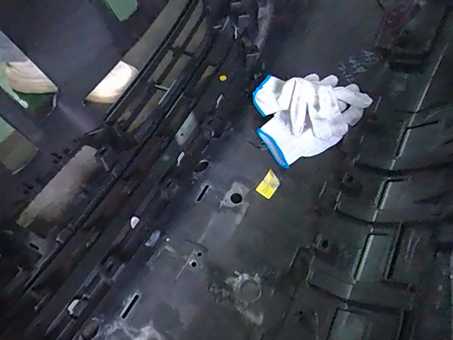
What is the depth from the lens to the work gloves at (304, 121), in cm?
54.9
